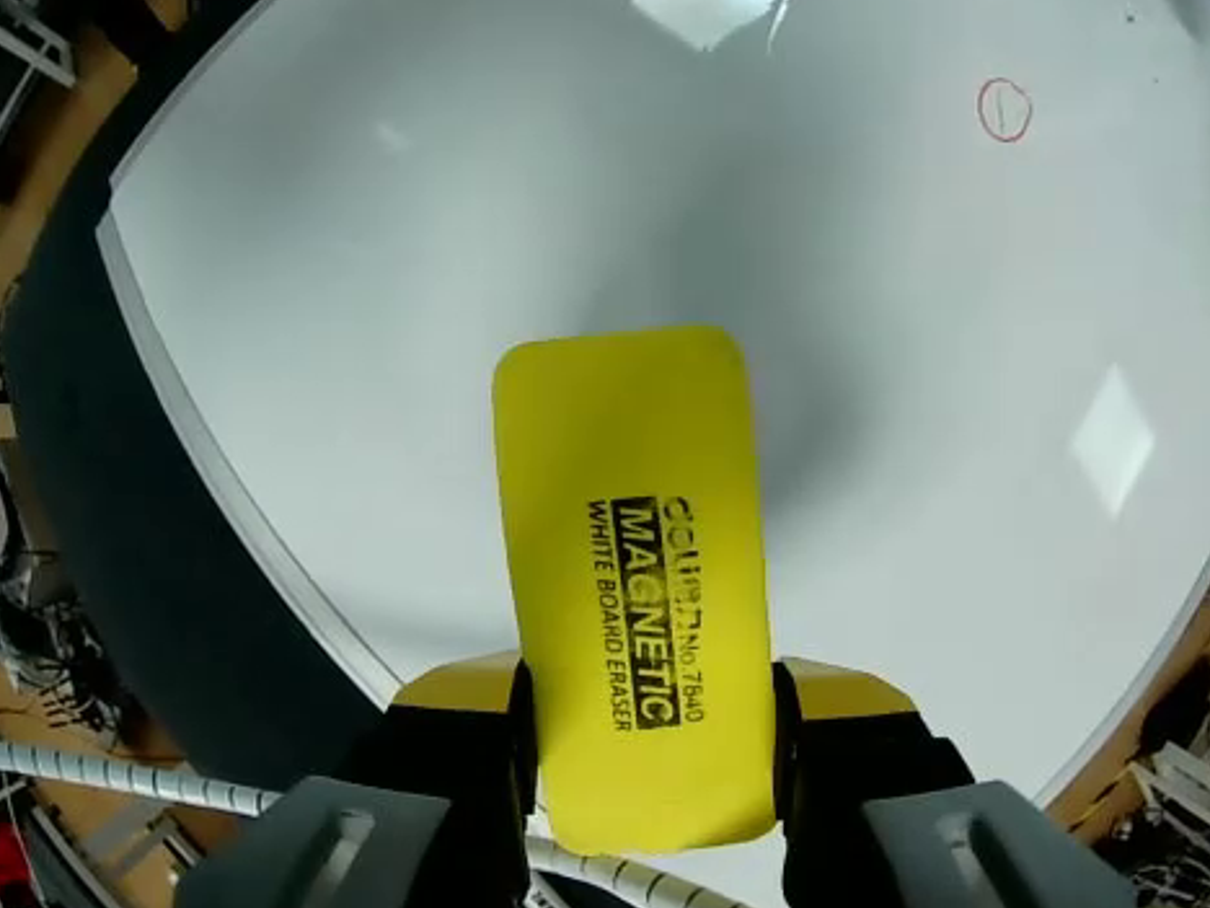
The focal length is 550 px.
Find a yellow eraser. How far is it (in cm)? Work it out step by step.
Position in the image: (626, 433)
Opposite edges: (517, 605), (764, 580)
Apparent size = √((764 − 517)² + (605 − 580)²) = 248 px
Real size ≈ 4.5 cm
Distance = focal length × real size / apparent size = 550 × 4.5 / 248 = 10.0 cm
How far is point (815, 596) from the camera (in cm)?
17.0
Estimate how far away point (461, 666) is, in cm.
9.2
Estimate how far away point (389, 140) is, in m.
0.168
